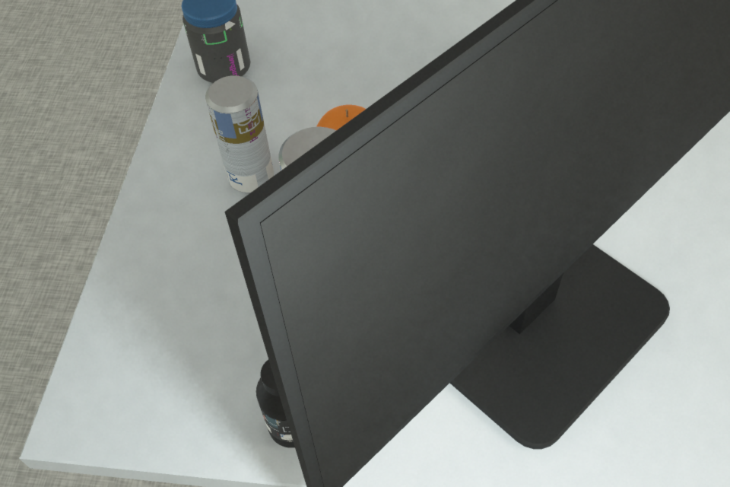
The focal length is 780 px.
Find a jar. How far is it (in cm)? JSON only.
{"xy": [216, 38], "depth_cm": 91.8}
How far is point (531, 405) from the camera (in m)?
0.710
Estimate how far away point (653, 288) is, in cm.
77.7
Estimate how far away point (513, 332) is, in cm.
75.4
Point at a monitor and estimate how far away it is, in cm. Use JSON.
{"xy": [479, 226], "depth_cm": 46.9}
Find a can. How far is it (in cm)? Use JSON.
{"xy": [240, 132], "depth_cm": 79.4}
